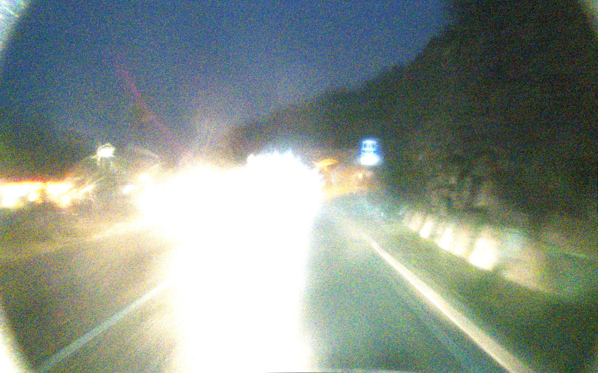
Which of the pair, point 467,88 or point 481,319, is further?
point 467,88

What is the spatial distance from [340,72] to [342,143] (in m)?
3.43

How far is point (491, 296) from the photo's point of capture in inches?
252

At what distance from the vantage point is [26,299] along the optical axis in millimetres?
6509

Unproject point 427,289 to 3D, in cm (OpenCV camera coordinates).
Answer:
(183, 150, 744)

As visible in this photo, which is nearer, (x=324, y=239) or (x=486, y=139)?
(x=486, y=139)

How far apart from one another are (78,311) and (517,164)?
280 inches

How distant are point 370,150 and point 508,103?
15632 millimetres

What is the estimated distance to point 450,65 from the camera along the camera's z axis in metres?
18.7

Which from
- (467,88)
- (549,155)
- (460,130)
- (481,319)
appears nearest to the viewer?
(481,319)

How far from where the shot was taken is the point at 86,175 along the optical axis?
69598 mm

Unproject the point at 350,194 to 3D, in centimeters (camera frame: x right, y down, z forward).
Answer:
(238, 53, 2579)

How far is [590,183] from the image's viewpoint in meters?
6.23

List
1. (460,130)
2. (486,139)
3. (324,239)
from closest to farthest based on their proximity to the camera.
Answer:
(486,139)
(460,130)
(324,239)

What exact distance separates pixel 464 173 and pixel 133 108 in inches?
588

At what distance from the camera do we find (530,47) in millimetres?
11000

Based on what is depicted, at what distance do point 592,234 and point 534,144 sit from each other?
97.5 inches

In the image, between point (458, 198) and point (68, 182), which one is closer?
point (458, 198)

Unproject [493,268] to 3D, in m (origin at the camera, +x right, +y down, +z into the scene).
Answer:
(3.12, 1.33, 8.28)

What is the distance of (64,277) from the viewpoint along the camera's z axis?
8.01 m

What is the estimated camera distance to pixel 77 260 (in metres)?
9.80

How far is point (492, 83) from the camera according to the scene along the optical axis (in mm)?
11395

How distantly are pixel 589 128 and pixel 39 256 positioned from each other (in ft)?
33.2
